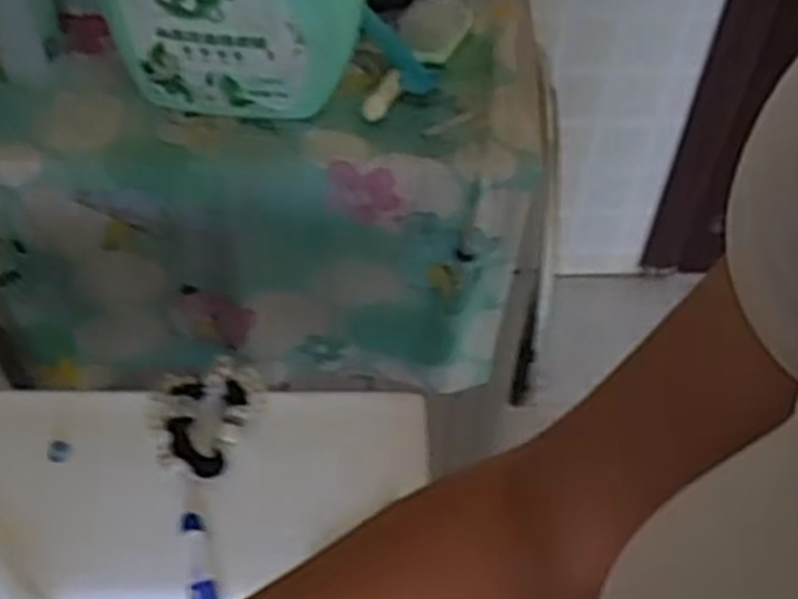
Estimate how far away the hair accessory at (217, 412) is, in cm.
68.4
